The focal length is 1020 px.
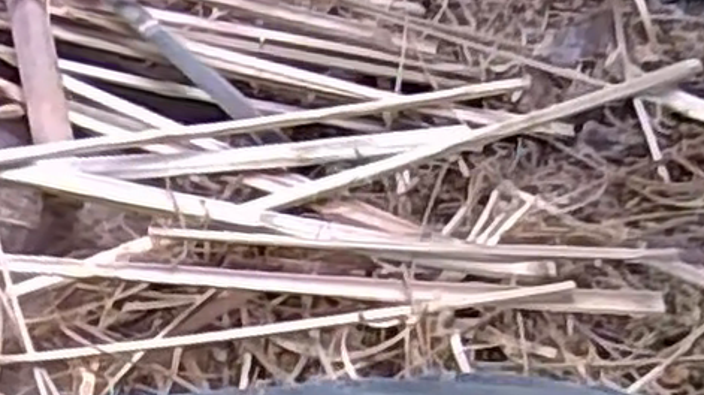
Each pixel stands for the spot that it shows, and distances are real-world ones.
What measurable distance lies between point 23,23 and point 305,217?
39.3 centimetres

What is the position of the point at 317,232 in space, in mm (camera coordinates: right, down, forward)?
(-33, 32, 939)

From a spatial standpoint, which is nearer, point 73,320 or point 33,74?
point 73,320

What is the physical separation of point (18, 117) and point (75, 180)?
11.7 centimetres

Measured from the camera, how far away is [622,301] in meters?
0.95

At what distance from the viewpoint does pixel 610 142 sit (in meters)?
1.11

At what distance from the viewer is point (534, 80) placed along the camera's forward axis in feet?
3.96

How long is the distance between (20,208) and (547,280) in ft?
1.63

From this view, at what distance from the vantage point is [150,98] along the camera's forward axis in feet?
3.55

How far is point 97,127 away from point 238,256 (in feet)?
0.71

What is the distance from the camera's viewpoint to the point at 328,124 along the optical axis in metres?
1.08

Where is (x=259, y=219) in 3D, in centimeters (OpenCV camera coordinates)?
(-8.7, 2.0, 93.9)

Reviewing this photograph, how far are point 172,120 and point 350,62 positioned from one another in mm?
237

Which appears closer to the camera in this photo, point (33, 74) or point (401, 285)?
point (401, 285)

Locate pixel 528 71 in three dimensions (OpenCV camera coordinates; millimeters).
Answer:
(196, -144, 1210)

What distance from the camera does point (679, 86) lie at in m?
1.20

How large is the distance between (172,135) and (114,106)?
9.0 centimetres

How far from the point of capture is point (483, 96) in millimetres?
1182

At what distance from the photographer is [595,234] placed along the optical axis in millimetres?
1022

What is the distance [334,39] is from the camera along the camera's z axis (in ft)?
3.87
